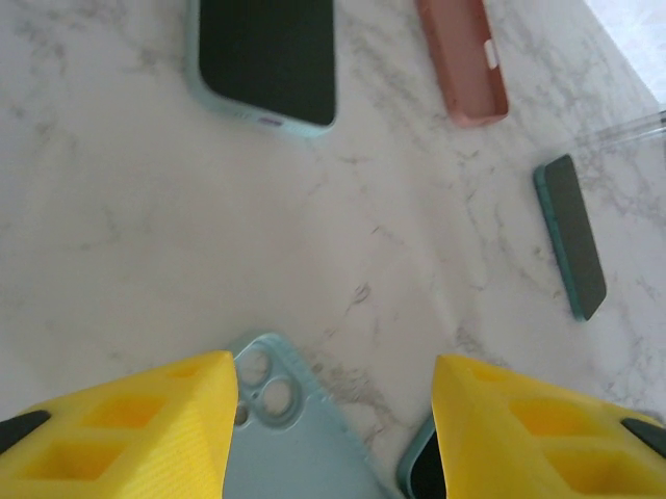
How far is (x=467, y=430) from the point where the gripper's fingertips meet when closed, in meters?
0.033

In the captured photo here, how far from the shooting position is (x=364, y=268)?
213 millimetres

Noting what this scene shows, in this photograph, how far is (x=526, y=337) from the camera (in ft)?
1.003

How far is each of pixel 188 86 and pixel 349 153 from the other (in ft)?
0.285

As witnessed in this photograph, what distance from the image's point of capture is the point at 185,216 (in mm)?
158

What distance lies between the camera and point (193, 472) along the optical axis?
0.225 feet

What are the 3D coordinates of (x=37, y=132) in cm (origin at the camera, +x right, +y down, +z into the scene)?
(-9.6, -3.8, 13.2)

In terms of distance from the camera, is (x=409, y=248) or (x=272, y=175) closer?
(x=272, y=175)

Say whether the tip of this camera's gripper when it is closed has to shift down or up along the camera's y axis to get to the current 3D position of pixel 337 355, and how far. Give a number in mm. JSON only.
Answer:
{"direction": "down", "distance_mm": 22}

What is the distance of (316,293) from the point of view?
192 mm

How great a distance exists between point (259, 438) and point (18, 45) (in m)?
0.163

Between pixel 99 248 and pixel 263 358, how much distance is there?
0.076m

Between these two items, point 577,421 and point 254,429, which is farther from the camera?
point 254,429

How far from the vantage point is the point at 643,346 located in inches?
18.40

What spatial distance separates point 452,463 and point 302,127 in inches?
6.04

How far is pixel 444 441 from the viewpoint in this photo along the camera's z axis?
0.278 feet

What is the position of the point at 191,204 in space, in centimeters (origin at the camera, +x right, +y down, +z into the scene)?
(-5.5, -1.7, 16.1)

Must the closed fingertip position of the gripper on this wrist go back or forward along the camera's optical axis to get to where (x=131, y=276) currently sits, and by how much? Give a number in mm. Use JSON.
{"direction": "forward", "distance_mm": 48}

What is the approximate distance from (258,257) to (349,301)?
0.054 metres

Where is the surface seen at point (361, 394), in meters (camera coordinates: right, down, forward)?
(0.015, 0.072, 0.200)

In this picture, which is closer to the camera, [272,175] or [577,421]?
[577,421]

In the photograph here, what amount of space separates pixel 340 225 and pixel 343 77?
0.276ft

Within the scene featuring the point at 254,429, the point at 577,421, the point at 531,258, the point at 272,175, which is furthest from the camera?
the point at 531,258

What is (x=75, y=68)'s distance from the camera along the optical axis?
14.1cm

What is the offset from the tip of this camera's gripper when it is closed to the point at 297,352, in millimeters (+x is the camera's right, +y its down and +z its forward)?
(-16, 15, 79)

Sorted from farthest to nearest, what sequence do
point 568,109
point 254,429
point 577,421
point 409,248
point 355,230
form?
point 568,109, point 409,248, point 355,230, point 254,429, point 577,421

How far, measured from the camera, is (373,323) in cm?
21.1
